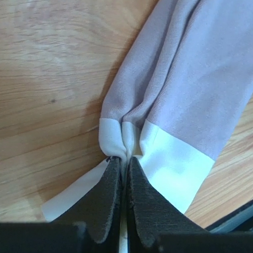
The depth of the cloth at pixel (208, 66) is sixteen centimetres.
The surface at (125, 10) lies at roughly fourteen centimetres from the camera.
Going straight from the cloth at pixel (208, 66) to the surface at (14, 44) covers nine centimetres.
The distance from the camera to the surface at (68, 153) is fifteen centimetres.
The Euclidean distance from the surface at (128, 92) to the surface at (125, 10) measures three centimetres.
Comparing how far the surface at (128, 92) and the surface at (37, 51) are from the camera, the farther is the surface at (128, 92).
